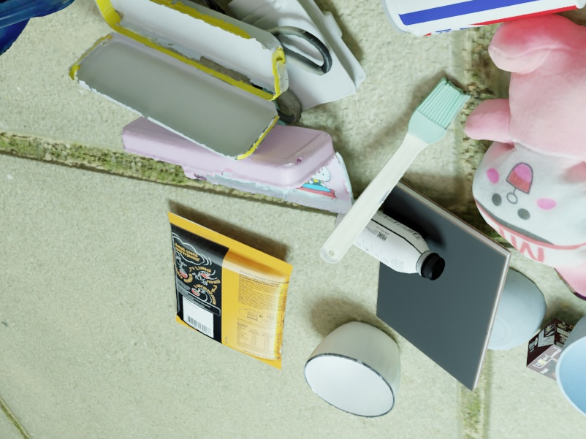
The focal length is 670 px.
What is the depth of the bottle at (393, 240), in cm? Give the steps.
Edges: (365, 226), (441, 274)
Real span across the line of sight ≈ 8.5 cm
Span in pixels = √((441 - 365)² + (274 - 226)²) = 90 px
Depth = focal length · real span / span in pixels = 670 · 8.5 / 90 = 63.3 cm
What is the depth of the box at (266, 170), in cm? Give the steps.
Edges: (122, 130), (350, 181)
Real span across the line of sight ≈ 21.9 cm
Span in pixels = √((350 - 122)² + (181 - 130)²) = 234 px
Depth = focal length · real span / span in pixels = 670 · 21.9 / 234 = 62.7 cm
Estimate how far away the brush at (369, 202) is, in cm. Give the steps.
Edges: (457, 87), (323, 260)
Real span across the line of sight ≈ 19.4 cm
Span in pixels = √((457 - 323)² + (260 - 87)²) = 219 px
Depth = focal length · real span / span in pixels = 670 · 19.4 / 219 = 59.4 cm
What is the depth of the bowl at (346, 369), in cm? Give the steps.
Edges: (304, 369), (400, 369)
Real span across the line of sight ≈ 11.5 cm
Span in pixels = 400 - 304 = 96 px
Depth = focal length · real span / span in pixels = 670 · 11.5 / 96 = 80.3 cm
